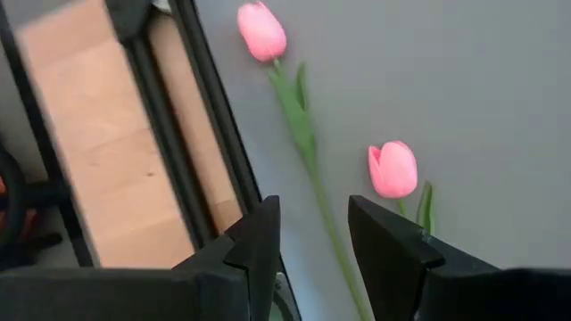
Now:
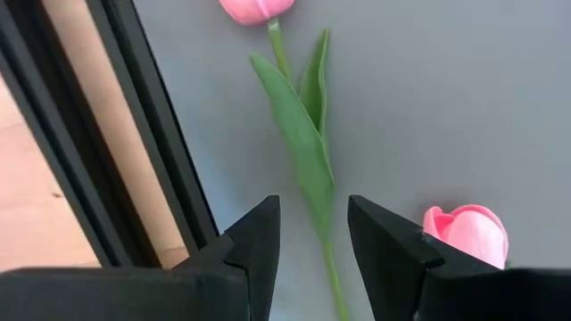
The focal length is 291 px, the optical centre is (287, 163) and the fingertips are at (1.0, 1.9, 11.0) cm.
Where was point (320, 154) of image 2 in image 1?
[305, 122]
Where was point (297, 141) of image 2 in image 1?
[292, 115]
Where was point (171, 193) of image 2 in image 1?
[227, 157]
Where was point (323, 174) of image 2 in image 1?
[308, 130]
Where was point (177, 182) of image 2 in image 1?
[230, 148]
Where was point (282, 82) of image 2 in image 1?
[283, 85]
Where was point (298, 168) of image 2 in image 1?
[293, 130]
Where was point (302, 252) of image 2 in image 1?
[298, 186]
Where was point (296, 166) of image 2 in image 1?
[292, 129]
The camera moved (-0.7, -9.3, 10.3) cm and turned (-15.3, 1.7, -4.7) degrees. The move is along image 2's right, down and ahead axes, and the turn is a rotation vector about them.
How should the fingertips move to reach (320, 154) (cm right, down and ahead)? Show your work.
In image 1: (305, 122)
Lens distortion: small
With the camera's turn undone = (305, 122) rotated by (15.3, -1.7, 4.7) degrees = (304, 39)
Shift in y = 39 - 154 = -115 px
Pixels from centre = 39 - 163 = -124 px
Depth = (focal length · move down - pixels from centre · move ahead) / shift = (291 · (-9.3) - (-124) · 10.3) / (-115) = (-2706.3 - (-1277.2)) / (-115) = -1429.1 / (-115) = 12.4 cm
Right of the camera = (x - centre x) · depth / focal length = (320 - 287) · 12.4 / 291 = 1.4 cm
Down from the camera = (y - centre y) · depth / focal length = (154 - 163) · 12.4 / 291 = -0.4 cm
Offset = (right, down, depth) - fingertips = (1.4, -0.4, 12.4) - (1.0, 1.9, 11.0) = (0.4, -2.3, 1.4) cm
Would the fingertips close on that exact spot? no
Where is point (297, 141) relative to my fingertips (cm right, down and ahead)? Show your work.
In image 1: (292, 115)
Lens distortion: small
With the camera's turn undone = (292, 115) rotated by (15.3, -1.7, 4.7) degrees = (291, 30)
Shift in y = 30 - 141 = -111 px
Pixels from centre = 30 - 163 = -133 px
Depth = (focal length · move down - pixels from centre · move ahead) / shift = (291 · (-9.3) - (-133) · 10.3) / (-111) = (-2706.3 - (-1369.9)) / (-111) = -1336.4 / (-111) = 12.0 cm
Right of the camera = (x - centre x) · depth / focal length = (297 - 287) · 12.0 / 291 = 0.4 cm
Down from the camera = (y - centre y) · depth / focal length = (141 - 163) · 12.0 / 291 = -0.9 cm
Offset = (right, down, depth) - fingertips = (0.4, -0.9, 12.0) - (1.0, 1.9, 11.0) = (-0.6, -2.8, 1.0) cm
Would the fingertips close on that exact spot? no
